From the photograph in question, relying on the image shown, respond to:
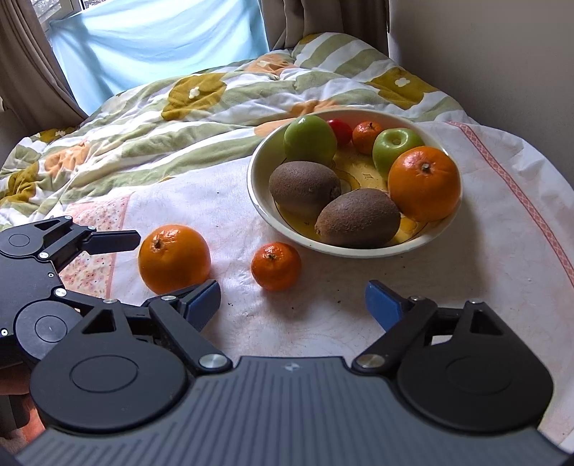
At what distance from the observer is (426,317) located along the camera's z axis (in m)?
0.075

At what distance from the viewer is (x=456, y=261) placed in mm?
194

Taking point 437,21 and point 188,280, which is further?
point 437,21

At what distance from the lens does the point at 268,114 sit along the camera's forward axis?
0.699m

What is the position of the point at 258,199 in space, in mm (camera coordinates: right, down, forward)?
(-26, -18, 219)

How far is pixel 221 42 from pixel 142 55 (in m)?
0.436

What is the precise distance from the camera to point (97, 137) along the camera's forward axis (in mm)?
790

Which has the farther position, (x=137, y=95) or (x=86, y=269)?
(x=137, y=95)

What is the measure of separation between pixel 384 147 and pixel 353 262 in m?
0.106

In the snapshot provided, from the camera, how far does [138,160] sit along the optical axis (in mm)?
684

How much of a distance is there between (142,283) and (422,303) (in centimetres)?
23.4

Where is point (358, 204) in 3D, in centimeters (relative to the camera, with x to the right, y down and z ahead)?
(4.8, -1.2, 18.5)

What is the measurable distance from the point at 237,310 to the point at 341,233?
0.324ft

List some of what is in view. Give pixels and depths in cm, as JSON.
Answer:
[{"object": "cream bowl", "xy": [258, 201], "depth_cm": 21.7}, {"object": "small mandarin", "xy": [275, 265], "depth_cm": 18.5}, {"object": "flowered quilt", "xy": [179, 118], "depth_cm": 77.7}]

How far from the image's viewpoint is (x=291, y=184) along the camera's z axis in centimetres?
22.0

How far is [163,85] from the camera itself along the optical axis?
886mm

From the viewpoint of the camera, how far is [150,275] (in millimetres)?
182
